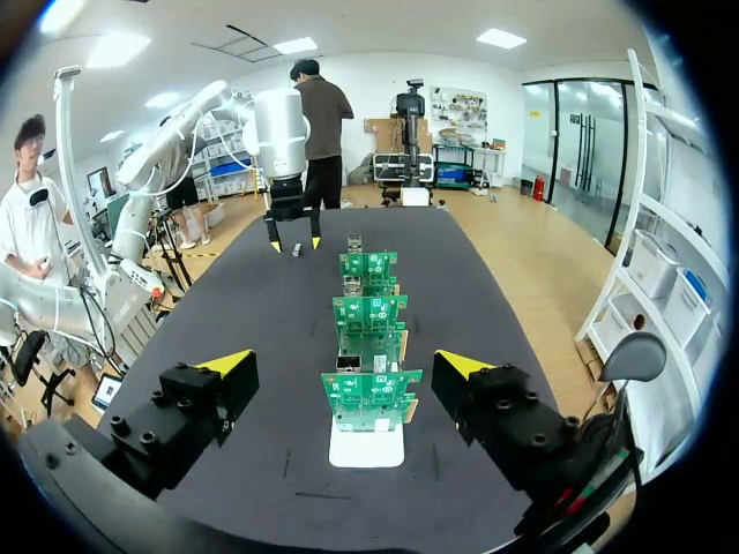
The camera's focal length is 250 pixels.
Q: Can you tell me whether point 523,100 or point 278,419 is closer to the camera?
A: Point 278,419
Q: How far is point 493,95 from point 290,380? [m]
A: 4.767 meters
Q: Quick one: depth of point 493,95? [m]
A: 2.876 meters
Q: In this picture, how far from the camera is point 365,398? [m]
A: 0.160 meters
